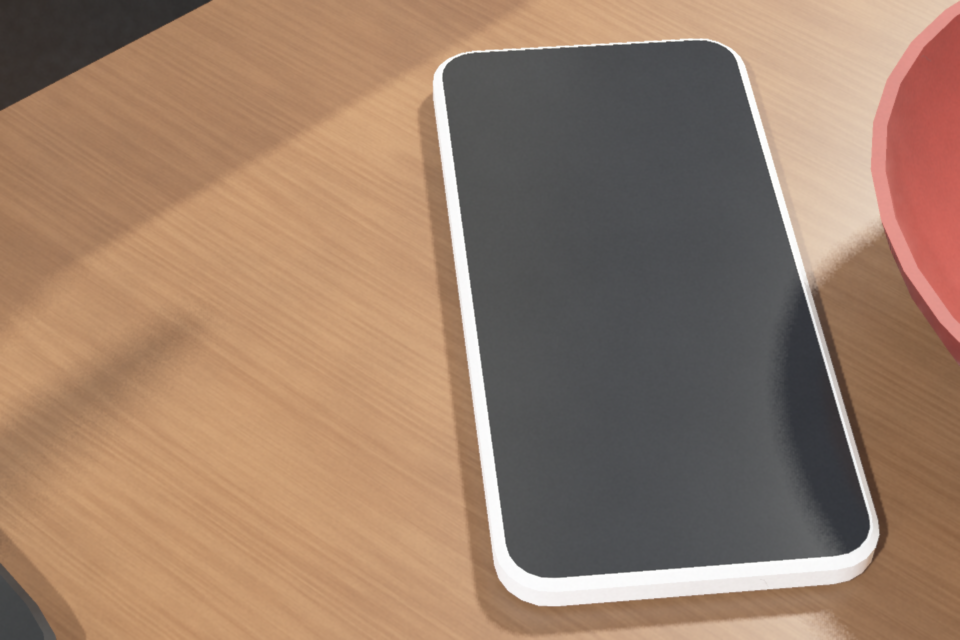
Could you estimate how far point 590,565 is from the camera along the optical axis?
37.4 cm

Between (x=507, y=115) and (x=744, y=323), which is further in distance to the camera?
(x=507, y=115)

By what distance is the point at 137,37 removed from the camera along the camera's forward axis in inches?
14.89

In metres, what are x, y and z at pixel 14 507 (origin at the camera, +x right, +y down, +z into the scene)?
(-0.094, 0.038, 0.391)

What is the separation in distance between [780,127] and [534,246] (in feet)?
0.26

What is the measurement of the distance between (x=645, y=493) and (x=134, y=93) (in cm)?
17.2

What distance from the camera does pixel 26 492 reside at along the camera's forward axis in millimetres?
394

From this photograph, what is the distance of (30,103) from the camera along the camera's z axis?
47.1 centimetres

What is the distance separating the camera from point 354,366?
41.7 centimetres

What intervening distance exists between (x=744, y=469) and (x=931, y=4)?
170 millimetres

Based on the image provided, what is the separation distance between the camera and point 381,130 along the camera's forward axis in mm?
467

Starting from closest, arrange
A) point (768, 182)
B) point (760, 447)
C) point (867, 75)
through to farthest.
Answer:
point (760, 447) < point (768, 182) < point (867, 75)

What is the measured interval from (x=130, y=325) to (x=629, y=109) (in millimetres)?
128

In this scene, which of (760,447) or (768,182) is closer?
(760,447)

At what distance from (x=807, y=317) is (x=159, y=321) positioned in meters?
0.14

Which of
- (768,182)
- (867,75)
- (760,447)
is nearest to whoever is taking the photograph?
(760,447)

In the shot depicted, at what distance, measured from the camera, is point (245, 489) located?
1.297 ft

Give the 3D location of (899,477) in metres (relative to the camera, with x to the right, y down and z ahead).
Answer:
(0.086, 0.032, 0.400)

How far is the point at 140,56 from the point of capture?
483mm

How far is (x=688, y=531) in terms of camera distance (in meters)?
0.38

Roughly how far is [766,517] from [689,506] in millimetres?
15

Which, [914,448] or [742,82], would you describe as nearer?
[914,448]

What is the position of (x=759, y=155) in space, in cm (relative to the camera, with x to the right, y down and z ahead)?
(6.5, -3.8, 45.1)
